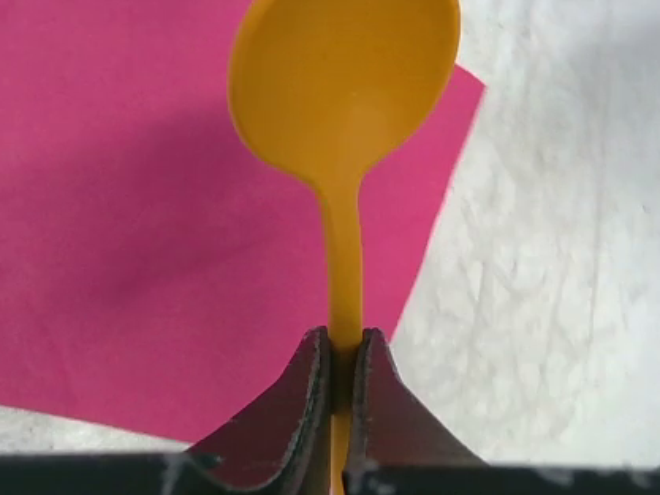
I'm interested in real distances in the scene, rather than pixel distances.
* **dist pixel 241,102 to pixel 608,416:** 34.8 cm
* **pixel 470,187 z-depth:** 30.5 cm
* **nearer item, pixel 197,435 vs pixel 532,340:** Pixel 197,435
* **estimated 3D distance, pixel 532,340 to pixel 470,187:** 9.5 cm
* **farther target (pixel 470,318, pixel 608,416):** Pixel 608,416
